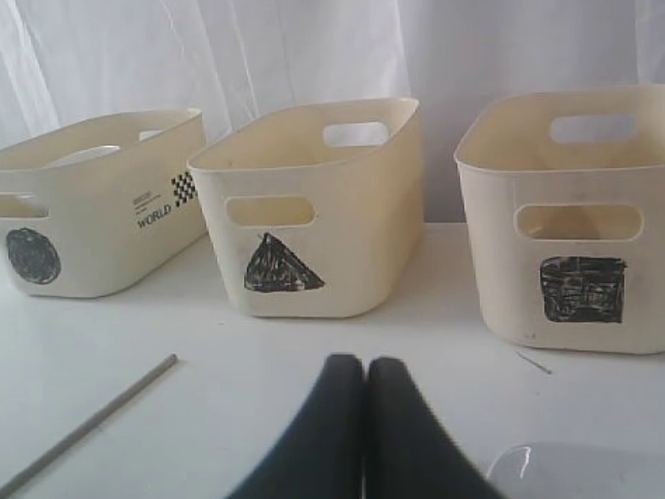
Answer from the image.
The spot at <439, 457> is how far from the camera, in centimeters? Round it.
8 centimeters
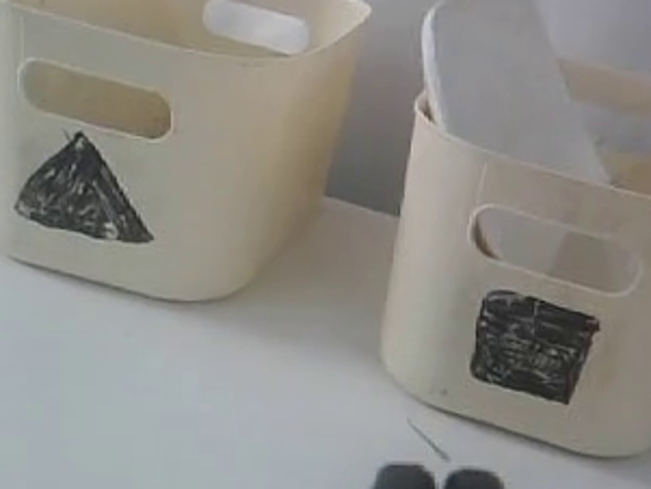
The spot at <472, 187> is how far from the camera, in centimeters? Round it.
48 centimeters
